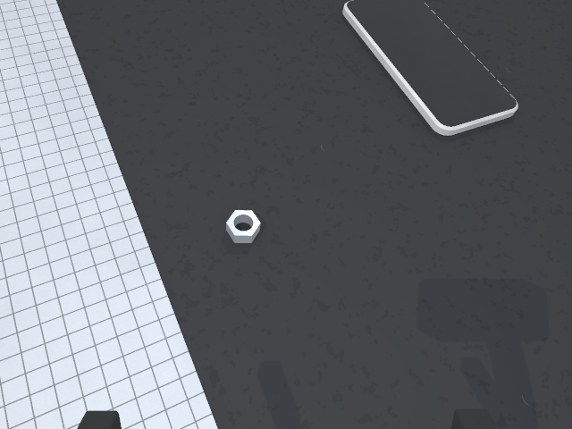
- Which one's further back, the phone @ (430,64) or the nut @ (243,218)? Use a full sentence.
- Looking at the phone @ (430,64) and the nut @ (243,218), the one further back is the phone.
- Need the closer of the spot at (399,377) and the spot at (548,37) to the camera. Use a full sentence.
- In this photo, of the spot at (399,377) and the spot at (548,37), the one closer to the camera is the spot at (399,377).
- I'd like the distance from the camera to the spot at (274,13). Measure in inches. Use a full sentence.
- Seen from the camera, the spot at (274,13) lies at a depth of 14.2 inches.
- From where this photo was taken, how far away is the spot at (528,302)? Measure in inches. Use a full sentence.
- Seen from the camera, the spot at (528,302) lies at a depth of 9.8 inches.
